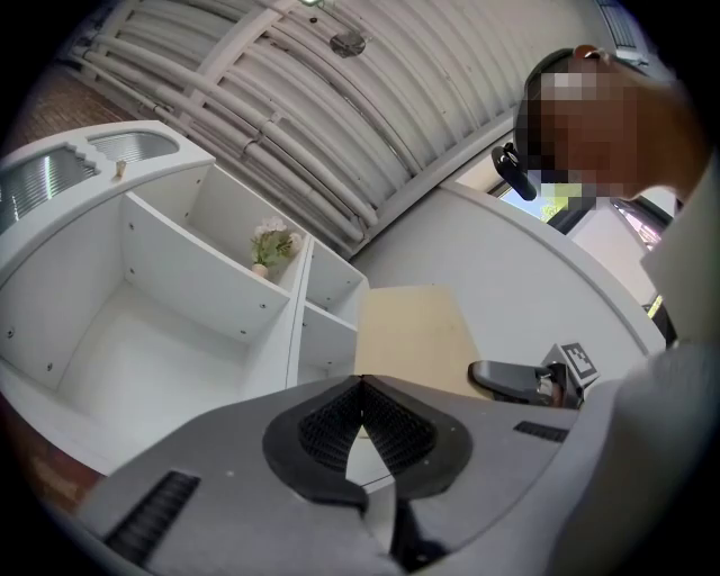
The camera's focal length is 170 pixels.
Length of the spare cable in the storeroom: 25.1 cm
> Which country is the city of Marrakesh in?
Marrakesh is in Morocco.
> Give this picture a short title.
Gripper Beside White Shelving
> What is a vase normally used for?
A vase is normally used for holding and displaying flowers.
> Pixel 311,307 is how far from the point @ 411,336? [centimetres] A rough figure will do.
Roughly 22 cm
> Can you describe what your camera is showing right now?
A wide, tilted fisheye view shows white shelving on the left, mostly empty apart from a small vase of flowers, beneath a pale ribbed ceiling with pipes. A person with a pixelated face leans in at the right, and a grey and black gripper fills the bottom of the view. A flat, light tan panel or board sits near the middle.
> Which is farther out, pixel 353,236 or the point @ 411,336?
Pixel 353,236
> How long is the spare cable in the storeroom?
25.1 cm
